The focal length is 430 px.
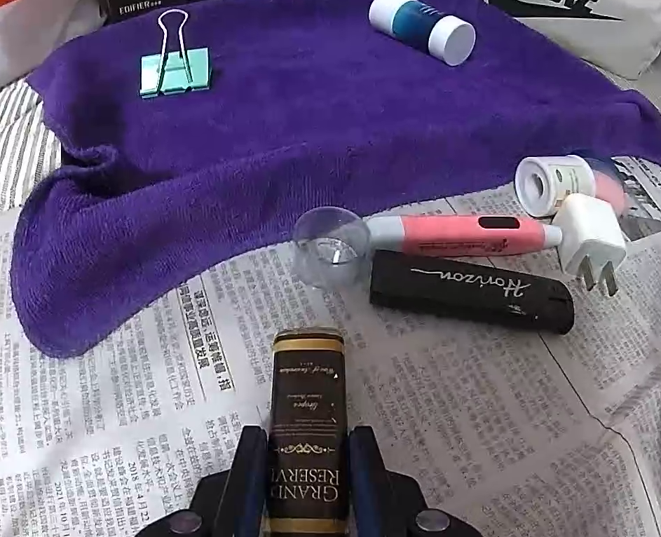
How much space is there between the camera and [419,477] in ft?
0.371

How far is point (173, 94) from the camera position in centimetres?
22.9

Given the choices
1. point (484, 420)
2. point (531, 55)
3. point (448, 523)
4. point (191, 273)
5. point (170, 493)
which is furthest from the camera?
point (531, 55)

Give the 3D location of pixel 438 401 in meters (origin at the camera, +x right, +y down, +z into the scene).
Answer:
(0.035, 0.042, 0.130)

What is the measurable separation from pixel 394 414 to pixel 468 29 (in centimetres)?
26.0

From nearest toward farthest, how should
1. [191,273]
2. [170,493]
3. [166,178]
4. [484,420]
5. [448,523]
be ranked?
[448,523] < [170,493] < [484,420] < [191,273] < [166,178]

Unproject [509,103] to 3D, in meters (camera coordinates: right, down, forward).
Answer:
(0.116, -0.110, 0.249)

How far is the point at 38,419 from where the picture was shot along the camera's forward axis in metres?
0.115

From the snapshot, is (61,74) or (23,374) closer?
(23,374)

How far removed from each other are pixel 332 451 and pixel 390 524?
39 mm

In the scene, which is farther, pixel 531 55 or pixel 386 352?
pixel 531 55

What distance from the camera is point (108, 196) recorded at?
141 millimetres

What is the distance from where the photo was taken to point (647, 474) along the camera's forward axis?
111 mm

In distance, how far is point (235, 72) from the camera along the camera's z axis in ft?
0.807

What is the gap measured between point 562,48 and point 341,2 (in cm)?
17.2

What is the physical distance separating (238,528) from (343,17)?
1.116ft

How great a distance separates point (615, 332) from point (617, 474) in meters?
0.064

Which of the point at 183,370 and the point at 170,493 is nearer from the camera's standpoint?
the point at 170,493

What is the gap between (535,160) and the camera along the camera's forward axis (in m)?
0.180

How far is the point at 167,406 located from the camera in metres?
0.124

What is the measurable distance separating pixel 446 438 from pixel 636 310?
119 millimetres

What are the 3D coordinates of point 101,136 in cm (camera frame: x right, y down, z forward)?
(-11.0, -6.8, 18.3)

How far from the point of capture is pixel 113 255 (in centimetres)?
12.8
